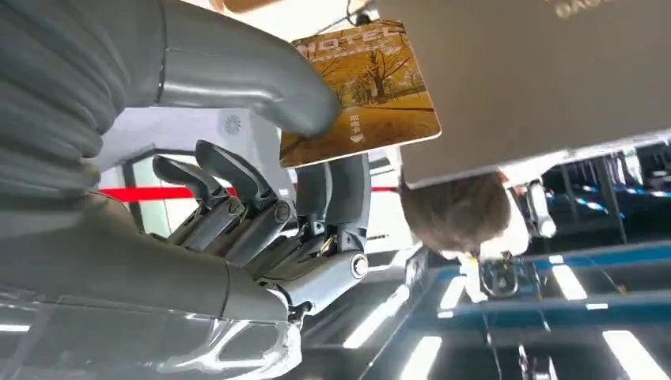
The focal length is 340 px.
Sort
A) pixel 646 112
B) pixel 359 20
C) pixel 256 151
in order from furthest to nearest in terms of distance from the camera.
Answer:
pixel 256 151 > pixel 359 20 > pixel 646 112

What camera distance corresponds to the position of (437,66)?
30.7cm

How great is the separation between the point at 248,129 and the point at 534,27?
1.338 metres

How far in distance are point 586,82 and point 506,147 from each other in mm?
73

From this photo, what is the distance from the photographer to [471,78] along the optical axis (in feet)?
0.961

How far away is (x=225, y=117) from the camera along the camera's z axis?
5.116ft

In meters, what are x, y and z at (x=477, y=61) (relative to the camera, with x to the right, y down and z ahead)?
(0.122, -0.113, 0.294)

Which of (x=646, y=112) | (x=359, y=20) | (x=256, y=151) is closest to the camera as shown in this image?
(x=646, y=112)

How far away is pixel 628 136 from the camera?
0.782 ft

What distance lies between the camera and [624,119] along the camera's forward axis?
0.790 feet

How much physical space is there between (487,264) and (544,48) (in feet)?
5.882

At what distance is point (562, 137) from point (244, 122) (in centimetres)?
139.6

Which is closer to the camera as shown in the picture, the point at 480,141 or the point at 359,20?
the point at 480,141

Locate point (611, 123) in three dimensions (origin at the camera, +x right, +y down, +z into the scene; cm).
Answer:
(19.8, -5.0, 24.4)

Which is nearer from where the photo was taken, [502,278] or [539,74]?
[539,74]

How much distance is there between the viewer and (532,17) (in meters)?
0.281

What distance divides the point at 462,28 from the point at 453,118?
8.5 centimetres

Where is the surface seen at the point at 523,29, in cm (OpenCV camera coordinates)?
(15.6, -13.6, 28.2)

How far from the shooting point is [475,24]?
300 millimetres

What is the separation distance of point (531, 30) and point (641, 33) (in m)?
0.071

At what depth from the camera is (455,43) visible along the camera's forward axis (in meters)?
0.304

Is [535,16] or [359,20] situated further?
[359,20]

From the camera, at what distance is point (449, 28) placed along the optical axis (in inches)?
12.18
